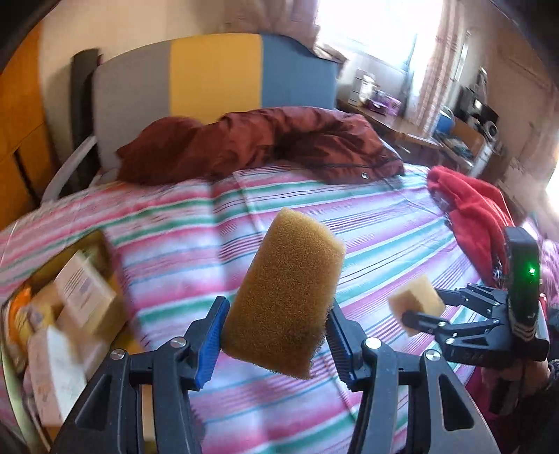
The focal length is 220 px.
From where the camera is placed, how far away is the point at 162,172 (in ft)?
1.072

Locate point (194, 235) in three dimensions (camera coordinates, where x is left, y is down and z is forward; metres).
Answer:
(0.113, -0.012, 0.289)

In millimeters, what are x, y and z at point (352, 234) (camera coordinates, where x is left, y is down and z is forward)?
(-126, -16, 332)

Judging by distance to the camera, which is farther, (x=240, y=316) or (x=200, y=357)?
(x=240, y=316)

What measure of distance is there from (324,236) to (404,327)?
6.70 inches

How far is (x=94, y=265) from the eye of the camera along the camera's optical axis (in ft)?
0.669

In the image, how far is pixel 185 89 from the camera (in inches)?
25.30

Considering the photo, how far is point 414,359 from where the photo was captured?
0.061 metres

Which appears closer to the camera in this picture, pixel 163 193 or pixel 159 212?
pixel 159 212

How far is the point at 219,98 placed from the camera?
2.330ft

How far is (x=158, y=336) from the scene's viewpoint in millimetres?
193

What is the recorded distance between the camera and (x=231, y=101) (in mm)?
736

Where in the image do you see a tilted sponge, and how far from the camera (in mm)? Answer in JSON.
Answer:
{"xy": [285, 290], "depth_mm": 98}

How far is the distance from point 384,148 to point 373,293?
15.88 inches

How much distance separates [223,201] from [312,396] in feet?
1.006

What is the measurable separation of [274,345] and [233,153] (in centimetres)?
33.3

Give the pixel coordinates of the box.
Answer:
(66, 314)

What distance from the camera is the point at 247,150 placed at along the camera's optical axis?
0.361m

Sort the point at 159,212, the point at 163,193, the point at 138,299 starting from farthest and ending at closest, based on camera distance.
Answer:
the point at 163,193 → the point at 159,212 → the point at 138,299
